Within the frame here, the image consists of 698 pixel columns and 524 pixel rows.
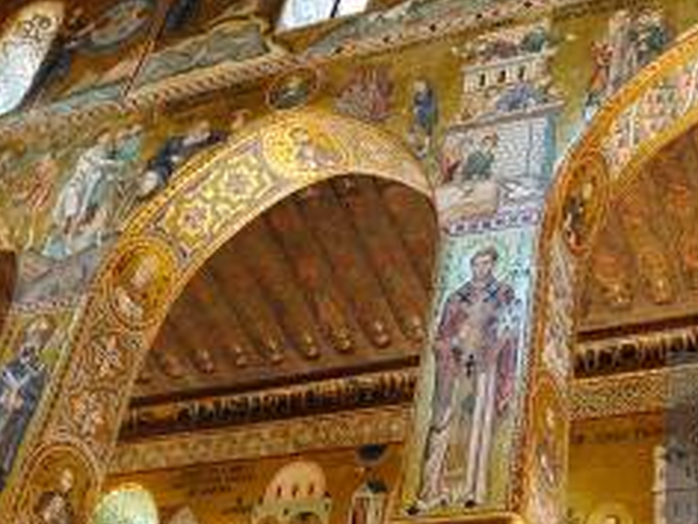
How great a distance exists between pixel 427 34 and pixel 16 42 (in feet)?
15.2

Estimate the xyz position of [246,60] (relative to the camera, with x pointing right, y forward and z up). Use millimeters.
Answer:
(-751, 9033, 1517)

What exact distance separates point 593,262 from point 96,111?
14.6 feet

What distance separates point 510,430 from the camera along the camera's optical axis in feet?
19.5

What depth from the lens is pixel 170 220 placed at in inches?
341

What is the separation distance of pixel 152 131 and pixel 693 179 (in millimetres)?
4416

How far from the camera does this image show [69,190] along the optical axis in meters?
9.01

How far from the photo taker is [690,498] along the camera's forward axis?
31.7 feet

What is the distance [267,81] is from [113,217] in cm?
146

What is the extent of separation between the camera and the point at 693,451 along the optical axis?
9960 millimetres

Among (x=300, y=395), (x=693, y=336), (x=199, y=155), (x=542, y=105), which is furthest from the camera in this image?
(x=300, y=395)

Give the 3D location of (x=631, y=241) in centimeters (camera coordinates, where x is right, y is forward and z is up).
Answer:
(253, 1035, 18)

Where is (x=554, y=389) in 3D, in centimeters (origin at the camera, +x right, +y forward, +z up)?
(115, 649, -71)

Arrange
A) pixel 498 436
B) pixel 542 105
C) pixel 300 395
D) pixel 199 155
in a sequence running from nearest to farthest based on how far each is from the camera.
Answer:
1. pixel 498 436
2. pixel 542 105
3. pixel 199 155
4. pixel 300 395

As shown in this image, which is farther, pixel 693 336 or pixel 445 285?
pixel 693 336

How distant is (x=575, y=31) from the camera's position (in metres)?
7.52

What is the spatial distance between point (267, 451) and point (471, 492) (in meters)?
6.65

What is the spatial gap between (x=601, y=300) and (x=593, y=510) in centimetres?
194

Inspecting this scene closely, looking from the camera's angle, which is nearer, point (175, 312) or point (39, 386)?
point (39, 386)

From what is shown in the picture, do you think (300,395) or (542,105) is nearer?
(542,105)

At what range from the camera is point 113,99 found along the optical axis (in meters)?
9.48

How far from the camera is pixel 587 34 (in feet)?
24.4

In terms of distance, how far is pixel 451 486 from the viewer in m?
5.92
